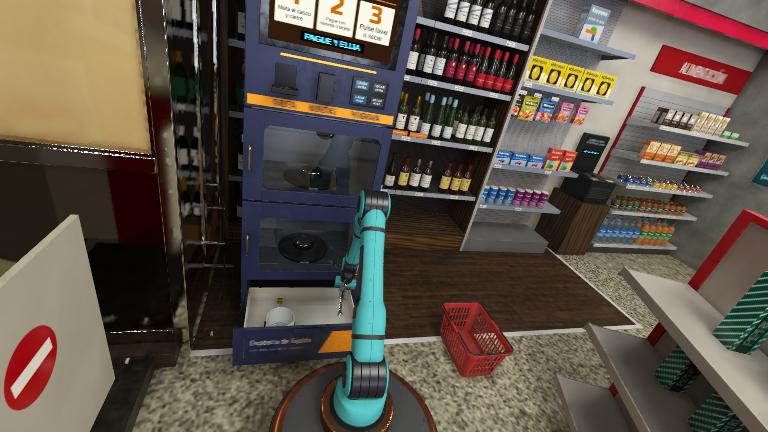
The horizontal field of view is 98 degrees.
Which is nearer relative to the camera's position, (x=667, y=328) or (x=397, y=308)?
(x=667, y=328)

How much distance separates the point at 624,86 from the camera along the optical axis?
3354mm

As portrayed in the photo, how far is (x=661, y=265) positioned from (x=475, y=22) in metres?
3.647

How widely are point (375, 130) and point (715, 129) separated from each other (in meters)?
3.915

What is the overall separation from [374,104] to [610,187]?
3047 mm

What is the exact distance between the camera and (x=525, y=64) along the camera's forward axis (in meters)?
2.569

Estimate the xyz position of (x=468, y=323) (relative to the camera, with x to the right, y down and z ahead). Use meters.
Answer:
(0.578, 0.735, 2.311)

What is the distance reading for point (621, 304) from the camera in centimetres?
304.6

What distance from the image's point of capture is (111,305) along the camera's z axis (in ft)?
5.059

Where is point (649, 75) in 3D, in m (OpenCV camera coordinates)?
(2.644, -1.399, 3.365)

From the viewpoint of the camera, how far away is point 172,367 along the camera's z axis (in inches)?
66.27

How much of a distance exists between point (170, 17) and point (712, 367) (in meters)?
2.041

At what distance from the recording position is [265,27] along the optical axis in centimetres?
129.0

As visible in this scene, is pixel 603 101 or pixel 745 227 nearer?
pixel 745 227

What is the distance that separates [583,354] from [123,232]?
9.204 ft

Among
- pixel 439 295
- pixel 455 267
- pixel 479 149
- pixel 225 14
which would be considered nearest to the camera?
pixel 225 14

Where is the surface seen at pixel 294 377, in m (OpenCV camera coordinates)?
(-0.468, 0.845, 1.768)

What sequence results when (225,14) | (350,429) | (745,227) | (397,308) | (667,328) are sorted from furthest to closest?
1. (397,308)
2. (225,14)
3. (745,227)
4. (667,328)
5. (350,429)

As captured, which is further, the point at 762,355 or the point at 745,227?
the point at 745,227

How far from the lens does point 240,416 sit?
1.543 m

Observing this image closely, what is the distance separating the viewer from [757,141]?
3.596m

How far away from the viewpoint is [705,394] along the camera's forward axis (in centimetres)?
131.1

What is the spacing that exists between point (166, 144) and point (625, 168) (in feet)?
14.542
